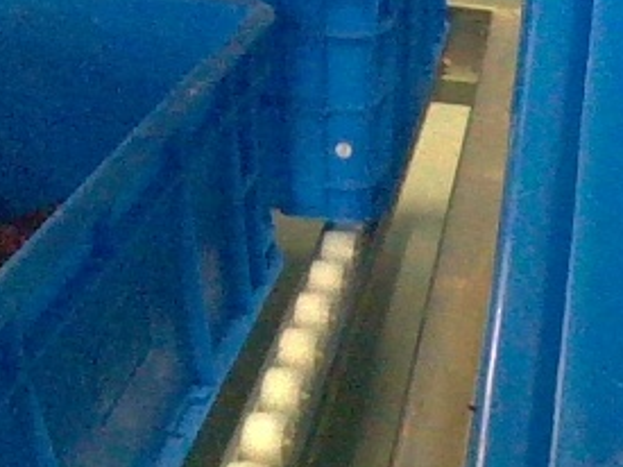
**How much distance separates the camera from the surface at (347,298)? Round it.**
59 centimetres

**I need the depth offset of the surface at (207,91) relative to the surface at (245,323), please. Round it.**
-11 centimetres

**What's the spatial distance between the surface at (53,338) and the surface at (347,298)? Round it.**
28 centimetres

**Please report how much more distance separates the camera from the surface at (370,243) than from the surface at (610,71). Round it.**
55 centimetres

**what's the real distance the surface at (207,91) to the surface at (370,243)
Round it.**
24 centimetres

